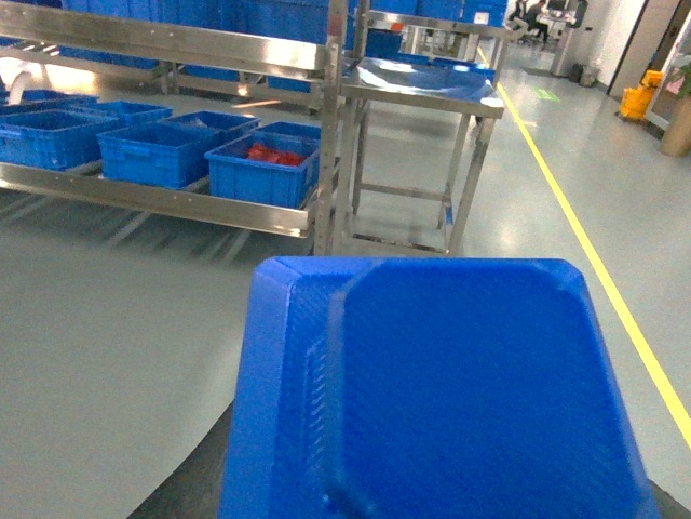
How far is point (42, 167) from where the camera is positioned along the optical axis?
1634mm

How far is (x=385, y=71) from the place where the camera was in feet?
5.76

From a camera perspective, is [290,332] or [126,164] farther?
[126,164]

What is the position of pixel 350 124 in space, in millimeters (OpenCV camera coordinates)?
(-20, -513, 1539)

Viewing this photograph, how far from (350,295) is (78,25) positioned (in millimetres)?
1683

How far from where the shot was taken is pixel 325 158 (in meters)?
1.59

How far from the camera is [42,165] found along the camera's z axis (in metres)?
1.63

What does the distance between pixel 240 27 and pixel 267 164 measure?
2.422ft

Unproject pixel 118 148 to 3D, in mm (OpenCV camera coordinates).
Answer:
(-873, -448, 1597)

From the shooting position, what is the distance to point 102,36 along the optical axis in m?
1.32

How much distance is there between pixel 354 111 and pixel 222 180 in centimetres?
53.0

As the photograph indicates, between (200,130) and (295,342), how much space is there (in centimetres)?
209.2

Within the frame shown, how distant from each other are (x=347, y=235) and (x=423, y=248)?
1.056ft

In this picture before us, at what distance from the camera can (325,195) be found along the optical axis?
5.485ft

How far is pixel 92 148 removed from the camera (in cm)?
174.3

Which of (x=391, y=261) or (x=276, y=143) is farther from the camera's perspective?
(x=276, y=143)

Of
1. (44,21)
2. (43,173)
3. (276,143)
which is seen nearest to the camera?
(44,21)

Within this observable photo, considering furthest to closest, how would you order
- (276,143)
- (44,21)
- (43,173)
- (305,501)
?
(276,143)
(43,173)
(44,21)
(305,501)

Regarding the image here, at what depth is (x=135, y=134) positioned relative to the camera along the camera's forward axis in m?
1.80

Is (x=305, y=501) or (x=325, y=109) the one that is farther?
(x=325, y=109)

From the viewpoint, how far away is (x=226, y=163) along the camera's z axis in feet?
5.08

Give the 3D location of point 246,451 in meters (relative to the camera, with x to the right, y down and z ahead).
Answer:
(-0.017, 0.028, 0.069)

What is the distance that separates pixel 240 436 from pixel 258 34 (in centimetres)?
194.0
